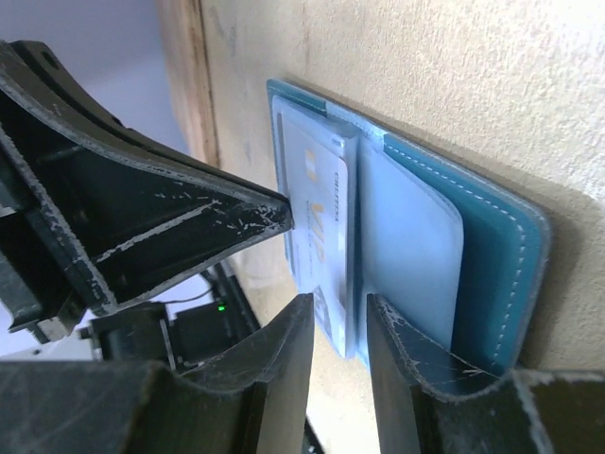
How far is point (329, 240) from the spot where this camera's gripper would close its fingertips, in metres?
0.024

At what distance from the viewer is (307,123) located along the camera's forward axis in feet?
0.487

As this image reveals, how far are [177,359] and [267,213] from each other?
1.051 ft

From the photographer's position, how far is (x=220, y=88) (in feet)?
1.095

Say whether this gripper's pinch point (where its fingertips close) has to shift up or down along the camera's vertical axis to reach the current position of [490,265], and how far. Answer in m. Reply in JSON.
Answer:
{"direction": "up", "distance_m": 0.020}

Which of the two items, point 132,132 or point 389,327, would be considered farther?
point 132,132

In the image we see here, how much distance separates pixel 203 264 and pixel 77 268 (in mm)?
45

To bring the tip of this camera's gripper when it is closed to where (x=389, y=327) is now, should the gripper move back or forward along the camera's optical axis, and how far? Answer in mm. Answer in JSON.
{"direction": "back", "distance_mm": 45}

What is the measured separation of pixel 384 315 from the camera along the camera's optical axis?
11.3cm

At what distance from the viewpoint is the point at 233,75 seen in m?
0.286

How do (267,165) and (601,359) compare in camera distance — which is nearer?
(601,359)

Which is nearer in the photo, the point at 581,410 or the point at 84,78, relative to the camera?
the point at 581,410

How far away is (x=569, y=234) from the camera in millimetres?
74

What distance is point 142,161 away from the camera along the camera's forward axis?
0.513ft

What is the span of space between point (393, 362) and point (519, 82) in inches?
2.41

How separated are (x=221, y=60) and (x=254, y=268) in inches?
6.64

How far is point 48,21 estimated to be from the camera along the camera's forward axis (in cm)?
54.0

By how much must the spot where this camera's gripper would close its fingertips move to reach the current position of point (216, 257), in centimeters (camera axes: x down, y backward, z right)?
(-1.5, -3.2, -5.0)

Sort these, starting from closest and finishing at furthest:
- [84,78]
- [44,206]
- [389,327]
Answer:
[389,327] < [44,206] < [84,78]

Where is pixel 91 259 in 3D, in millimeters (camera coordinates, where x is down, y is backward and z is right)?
(12, -158, -77)

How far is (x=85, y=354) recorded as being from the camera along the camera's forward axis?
1.340 ft

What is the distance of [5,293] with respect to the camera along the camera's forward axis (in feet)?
0.481

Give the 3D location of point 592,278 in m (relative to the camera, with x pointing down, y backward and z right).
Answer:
(0.010, -0.071, 0.054)

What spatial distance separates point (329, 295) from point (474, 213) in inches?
3.43

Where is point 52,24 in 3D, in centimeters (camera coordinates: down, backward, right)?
(-25.2, -54.3, -30.9)

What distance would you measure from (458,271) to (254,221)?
10.6 centimetres

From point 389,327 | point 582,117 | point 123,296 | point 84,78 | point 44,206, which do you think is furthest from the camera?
point 84,78
